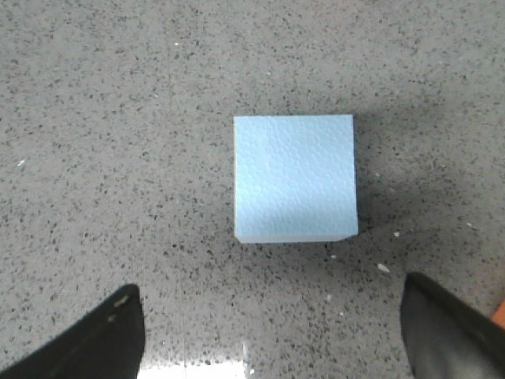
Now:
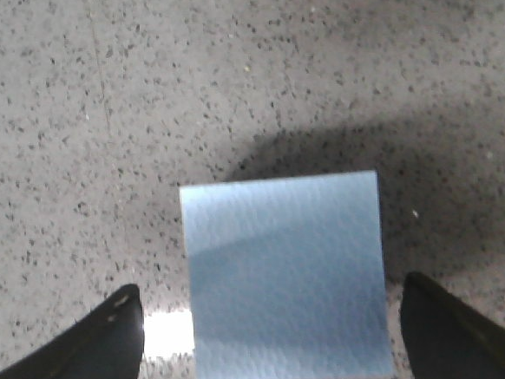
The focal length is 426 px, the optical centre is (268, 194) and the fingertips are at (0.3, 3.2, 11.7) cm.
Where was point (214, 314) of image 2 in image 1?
[249, 192]
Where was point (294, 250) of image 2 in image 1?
[301, 157]
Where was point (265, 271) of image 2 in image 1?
[282, 168]
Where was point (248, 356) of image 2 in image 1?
[269, 218]
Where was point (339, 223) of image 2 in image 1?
[328, 143]
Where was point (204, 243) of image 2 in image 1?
[246, 149]
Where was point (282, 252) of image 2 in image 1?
[293, 158]
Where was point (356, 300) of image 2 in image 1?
[337, 189]
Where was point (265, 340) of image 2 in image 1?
[280, 209]
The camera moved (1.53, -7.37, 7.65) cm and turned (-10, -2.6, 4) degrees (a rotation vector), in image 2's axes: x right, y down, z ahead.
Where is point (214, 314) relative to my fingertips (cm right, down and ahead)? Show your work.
Same point in image 1: (249, 192)
Lens distortion: small
With the camera's turn undone = (249, 192) rotated by (10, 2.6, -4) degrees = (266, 118)
Parallax in y = 118 − 314 = -196 px
Pixels from centre = 118 − 194 = -76 px
Depth = (focal length × move down − pixels from centre × move ahead) / parallax = (426 × (-7.37) − (-76) × 7.65) / (-196) = (-3139.62 − (-581.4)) / (-196) = -2558.22 / (-196) = 13.1 cm
Right of the camera = (x − centre x) × depth / focal length = (214 − 268) × 13.1 / 426 = -1.7 cm
Down from the camera = (y − centre y) × depth / focal length = (314 − 194) × 13.1 / 426 = 3.7 cm
Offset = (right, down, depth) − fingertips = (-1.7, 3.7, 13.1) − (0.3, 3.2, 11.7) = (-2.0, 0.5, 1.4) cm
Is that point where the fingertips would close? maybe
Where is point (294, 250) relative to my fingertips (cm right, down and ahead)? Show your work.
Same point in image 1: (301, 157)
Lens distortion: small
With the camera's turn undone = (301, 157) rotated by (10, 2.6, -4) degrees = (316, 77)
Parallax in y = 77 − 250 = -173 px
Pixels from centre = 77 − 194 = -117 px
Depth = (focal length × move down − pixels from centre × move ahead) / parallax = (426 × (-7.37) − (-117) × 7.65) / (-173) = (-3139.62 − (-895.05)) / (-173) = -2244.57 / (-173) = 13.0 cm
Right of the camera = (x − centre x) × depth / focal length = (294 − 268) × 13.0 / 426 = 0.8 cm
Down from the camera = (y − centre y) × depth / focal length = (250 − 194) × 13.0 / 426 = 1.7 cm
Offset = (right, down, depth) − fingertips = (0.8, 1.7, 13.0) − (0.3, 3.2, 11.7) = (0.5, -1.5, 1.3) cm
Is that point where the fingertips would close? no
